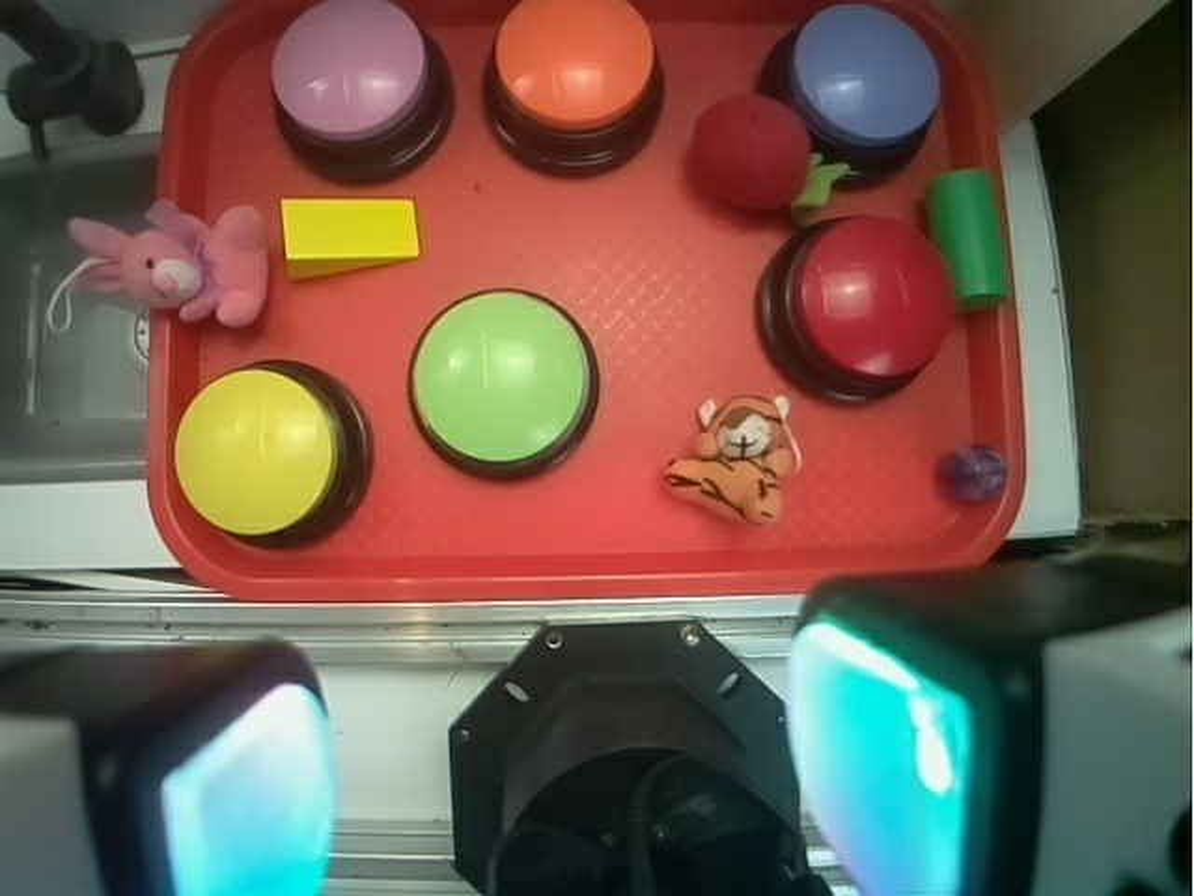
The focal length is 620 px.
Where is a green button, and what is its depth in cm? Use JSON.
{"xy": [502, 379], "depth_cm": 25.3}
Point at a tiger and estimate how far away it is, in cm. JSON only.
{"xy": [735, 460], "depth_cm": 26.5}
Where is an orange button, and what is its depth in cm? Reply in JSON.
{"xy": [573, 70], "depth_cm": 26.1}
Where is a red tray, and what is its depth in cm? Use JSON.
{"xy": [616, 553], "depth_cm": 28.8}
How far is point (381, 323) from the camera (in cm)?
28.9
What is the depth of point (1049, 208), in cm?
30.2
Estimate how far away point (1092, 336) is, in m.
0.295
